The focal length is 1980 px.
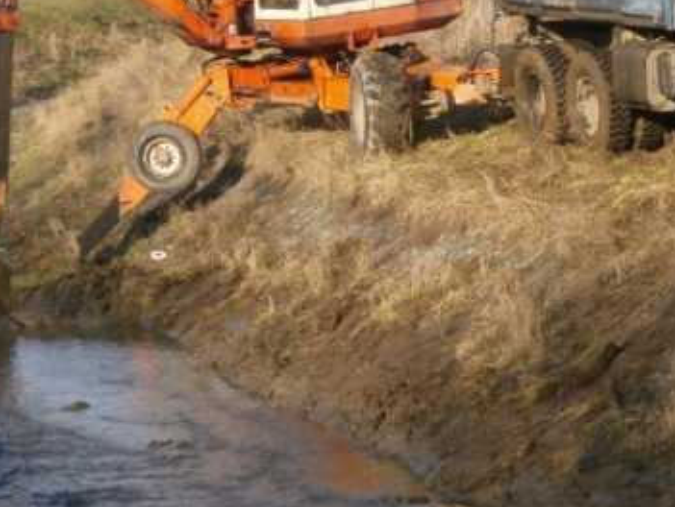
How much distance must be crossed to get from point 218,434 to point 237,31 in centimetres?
699

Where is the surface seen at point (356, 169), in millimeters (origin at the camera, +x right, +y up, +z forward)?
(197, 856, 20242)

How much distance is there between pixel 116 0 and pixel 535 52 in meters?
34.2

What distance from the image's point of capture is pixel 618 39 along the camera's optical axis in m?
18.6

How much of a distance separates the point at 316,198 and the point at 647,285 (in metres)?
6.65

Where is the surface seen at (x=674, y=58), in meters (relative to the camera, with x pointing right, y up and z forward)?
(2.92, 1.69, 17.10)

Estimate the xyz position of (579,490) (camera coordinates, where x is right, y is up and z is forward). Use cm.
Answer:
(153, -149, 1245)

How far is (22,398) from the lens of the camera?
56.1ft

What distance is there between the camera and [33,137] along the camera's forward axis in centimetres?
2963

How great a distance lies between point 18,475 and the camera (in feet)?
48.2

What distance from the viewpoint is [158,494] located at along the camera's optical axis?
14050 millimetres

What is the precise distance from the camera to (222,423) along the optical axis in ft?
52.3

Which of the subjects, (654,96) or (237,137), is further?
(237,137)

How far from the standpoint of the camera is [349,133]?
73.2 ft

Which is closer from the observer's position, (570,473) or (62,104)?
(570,473)

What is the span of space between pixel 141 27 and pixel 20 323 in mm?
31848

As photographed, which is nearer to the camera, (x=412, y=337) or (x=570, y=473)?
(x=570, y=473)

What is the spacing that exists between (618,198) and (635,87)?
5.35 feet

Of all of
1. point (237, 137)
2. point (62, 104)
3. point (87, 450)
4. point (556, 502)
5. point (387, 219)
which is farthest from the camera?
point (62, 104)

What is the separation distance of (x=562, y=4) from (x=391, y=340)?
4.61 m

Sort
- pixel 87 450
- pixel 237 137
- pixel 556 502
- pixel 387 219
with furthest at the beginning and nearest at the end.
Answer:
pixel 237 137, pixel 387 219, pixel 87 450, pixel 556 502

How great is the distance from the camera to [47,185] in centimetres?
2605

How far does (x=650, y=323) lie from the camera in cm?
1378
